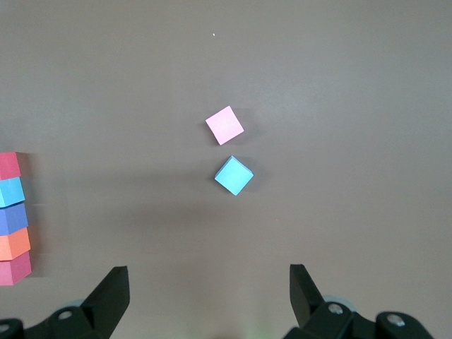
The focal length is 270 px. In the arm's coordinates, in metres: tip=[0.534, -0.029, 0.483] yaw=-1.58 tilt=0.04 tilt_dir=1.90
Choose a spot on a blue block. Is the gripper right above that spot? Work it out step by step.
Blue block: at (233, 176)
Where the gripper would land: (228, 172)
Gap right in the image ≈ 0.010 m
Gap up in the image ≈ -0.008 m
Image right, in the arm's axes = (cos(yaw), sin(yaw)) = (cos(-1.58), sin(-1.58)) = (-0.009, -1.000)
Image up, in the arm's axes = (-sin(yaw), cos(yaw)) = (1.000, -0.009)
Move = gap right × image right + gap up × image up = 0.010 × (-0.009, -1.000) + (-0.008) × (1.000, -0.009) = (-0.008, -0.010) m
Target = tip + move = (0.534, -0.029) + (-0.008, -0.010) = (0.526, -0.039) m
Distance to move = √((-0.008)² + (-0.010)²) = 0.013 m
Lined up (within 0.02 m)? 0.013 < 0.02, so yes
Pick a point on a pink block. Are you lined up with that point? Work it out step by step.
Pink block: at (224, 125)
Where the gripper would land: (228, 172)
Gap right in the image ≈ -0.007 m
Gap up in the image ≈ 0.100 m
Image right, in the arm's axes = (cos(yaw), sin(yaw)) = (cos(-1.58), sin(-1.58)) = (-0.009, -1.000)
Image up, in the arm's axes = (-sin(yaw), cos(yaw)) = (1.000, -0.009)
Move = gap right × image right + gap up × image up = -0.007 × (-0.009, -1.000) + 0.100 × (1.000, -0.009) = (0.100, 0.006) m
Target = tip + move = (0.534, -0.029) + (0.100, 0.006) = (0.634, -0.023) m
Distance to move = √(0.100² + 0.006²) = 0.100 m
Lined up (within 0.02 m)? 0.100 ≥ 0.02, so no
